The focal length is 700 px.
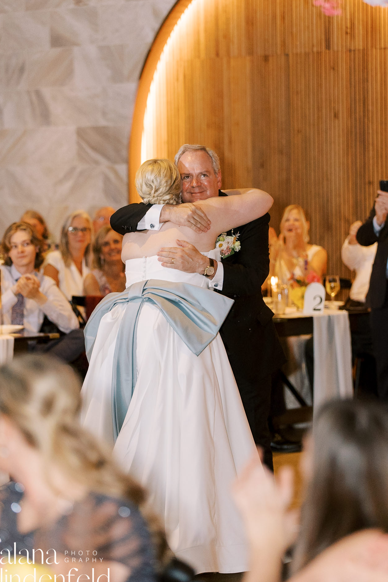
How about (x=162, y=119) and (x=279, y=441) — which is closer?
(x=279, y=441)

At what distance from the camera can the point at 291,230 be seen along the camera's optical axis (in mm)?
5536

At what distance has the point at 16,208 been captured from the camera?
6530 mm

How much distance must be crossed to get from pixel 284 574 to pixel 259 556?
0.76ft

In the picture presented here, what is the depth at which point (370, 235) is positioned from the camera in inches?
191

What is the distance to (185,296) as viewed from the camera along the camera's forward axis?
8.22ft

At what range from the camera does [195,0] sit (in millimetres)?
6357

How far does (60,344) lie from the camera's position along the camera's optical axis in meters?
4.40

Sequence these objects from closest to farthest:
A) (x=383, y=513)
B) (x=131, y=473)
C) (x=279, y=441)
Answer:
(x=383, y=513)
(x=131, y=473)
(x=279, y=441)

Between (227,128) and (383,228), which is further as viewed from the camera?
(227,128)

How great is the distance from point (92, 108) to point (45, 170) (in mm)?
724

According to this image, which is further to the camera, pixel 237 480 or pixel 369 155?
pixel 369 155

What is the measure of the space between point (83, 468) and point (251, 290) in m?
1.61

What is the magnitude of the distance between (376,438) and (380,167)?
5884 mm

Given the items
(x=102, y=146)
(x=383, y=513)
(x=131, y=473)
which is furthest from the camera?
(x=102, y=146)

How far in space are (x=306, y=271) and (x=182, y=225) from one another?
2.61 m

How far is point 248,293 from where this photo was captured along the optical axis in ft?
8.99

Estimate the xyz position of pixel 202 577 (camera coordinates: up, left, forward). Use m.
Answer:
(-1.02, -0.03, 2.50)

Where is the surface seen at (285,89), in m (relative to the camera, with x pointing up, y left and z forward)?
(1.93, -0.88, 6.65)

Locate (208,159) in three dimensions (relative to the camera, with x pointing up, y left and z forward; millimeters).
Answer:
(533, -57, 2811)

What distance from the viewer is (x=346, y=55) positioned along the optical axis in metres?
6.50

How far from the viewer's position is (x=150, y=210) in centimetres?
257

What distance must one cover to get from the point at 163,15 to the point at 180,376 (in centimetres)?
441
